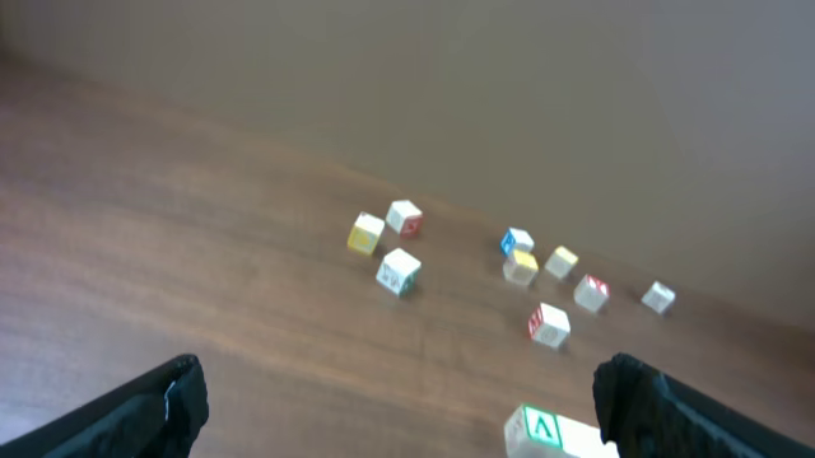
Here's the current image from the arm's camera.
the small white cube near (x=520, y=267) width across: 4.0 centimeters
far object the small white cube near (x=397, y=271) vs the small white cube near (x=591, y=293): the small white cube near (x=591, y=293)
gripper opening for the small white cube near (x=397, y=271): 3.6 centimeters
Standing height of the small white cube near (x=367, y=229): 3.1 centimeters
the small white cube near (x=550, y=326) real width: 4.0 centimeters
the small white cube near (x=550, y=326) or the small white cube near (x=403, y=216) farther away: the small white cube near (x=403, y=216)
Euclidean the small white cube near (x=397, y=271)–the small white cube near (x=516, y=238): 22.3 centimeters
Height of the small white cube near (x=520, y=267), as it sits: 3.0 centimeters
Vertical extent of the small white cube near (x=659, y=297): 2.9 centimeters
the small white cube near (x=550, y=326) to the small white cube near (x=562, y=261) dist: 16.9 centimeters
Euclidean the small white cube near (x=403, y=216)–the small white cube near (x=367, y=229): 7.3 centimeters
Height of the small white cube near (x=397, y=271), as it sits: 3.0 centimeters
